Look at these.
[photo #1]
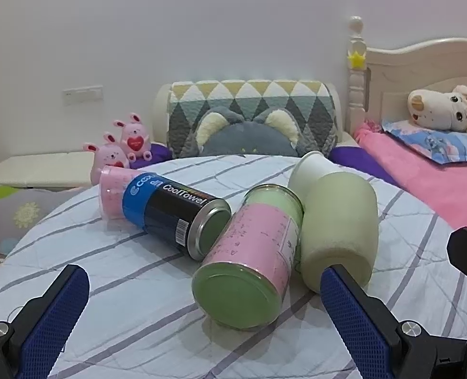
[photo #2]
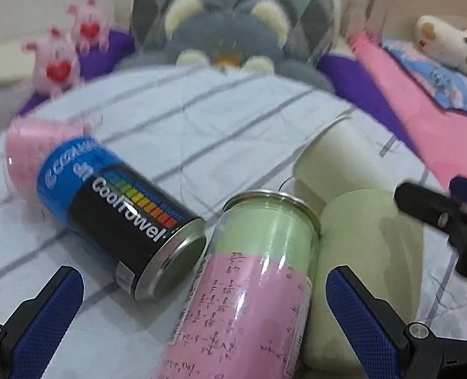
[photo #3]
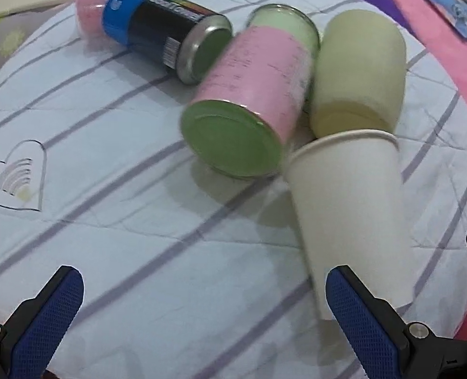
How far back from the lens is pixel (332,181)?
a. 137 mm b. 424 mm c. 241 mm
a. 137 mm
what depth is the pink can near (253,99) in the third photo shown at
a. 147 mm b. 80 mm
a. 147 mm
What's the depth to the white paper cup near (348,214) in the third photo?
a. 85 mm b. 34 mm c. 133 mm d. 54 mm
c. 133 mm
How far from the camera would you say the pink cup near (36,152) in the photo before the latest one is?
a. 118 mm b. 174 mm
b. 174 mm
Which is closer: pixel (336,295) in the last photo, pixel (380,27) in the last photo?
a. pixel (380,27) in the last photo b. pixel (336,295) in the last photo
b. pixel (336,295) in the last photo
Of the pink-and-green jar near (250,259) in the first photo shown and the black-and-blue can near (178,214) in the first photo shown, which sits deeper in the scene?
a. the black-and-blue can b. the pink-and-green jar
a. the black-and-blue can
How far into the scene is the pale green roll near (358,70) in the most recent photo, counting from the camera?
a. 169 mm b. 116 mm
a. 169 mm
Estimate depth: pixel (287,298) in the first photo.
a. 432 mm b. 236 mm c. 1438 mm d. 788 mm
b. 236 mm
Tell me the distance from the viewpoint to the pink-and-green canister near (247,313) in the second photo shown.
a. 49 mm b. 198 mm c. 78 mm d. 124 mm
d. 124 mm
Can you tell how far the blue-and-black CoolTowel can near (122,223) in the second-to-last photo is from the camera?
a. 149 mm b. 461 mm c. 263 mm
a. 149 mm
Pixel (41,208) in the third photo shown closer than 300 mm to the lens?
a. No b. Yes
b. Yes
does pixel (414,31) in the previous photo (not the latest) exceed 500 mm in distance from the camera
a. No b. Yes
b. Yes
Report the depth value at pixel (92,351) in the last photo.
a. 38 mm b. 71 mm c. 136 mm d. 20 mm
c. 136 mm
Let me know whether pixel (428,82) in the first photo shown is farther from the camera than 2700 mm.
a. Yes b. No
b. No
